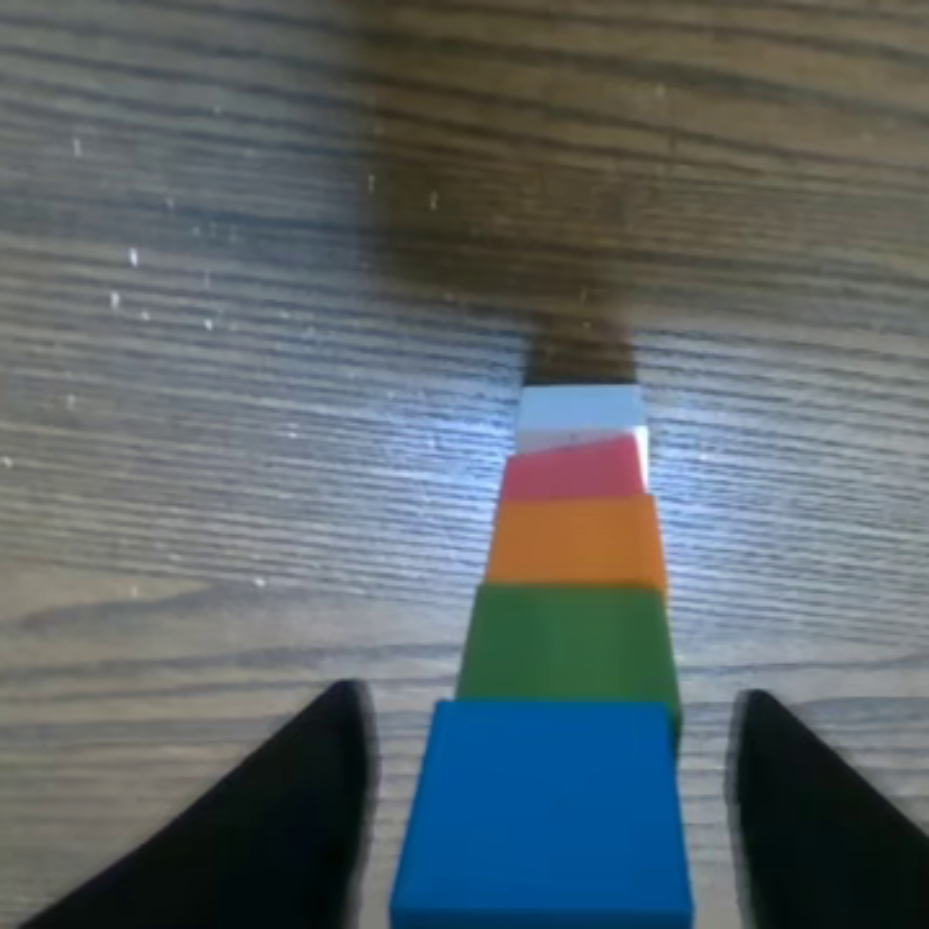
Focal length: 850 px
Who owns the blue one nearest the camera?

I can't tell who owns it from the photo.

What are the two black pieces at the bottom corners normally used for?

Gripping and holding objects

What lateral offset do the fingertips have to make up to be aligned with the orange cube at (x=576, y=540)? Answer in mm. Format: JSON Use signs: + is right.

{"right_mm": 4}

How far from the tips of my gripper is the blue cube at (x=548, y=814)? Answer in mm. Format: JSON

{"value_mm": 22}

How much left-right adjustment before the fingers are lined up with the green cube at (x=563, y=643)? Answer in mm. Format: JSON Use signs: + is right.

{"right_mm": 2}

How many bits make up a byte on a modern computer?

Eight bits

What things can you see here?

Coloured blocks, two dark gripper fingers, wood-grain surface

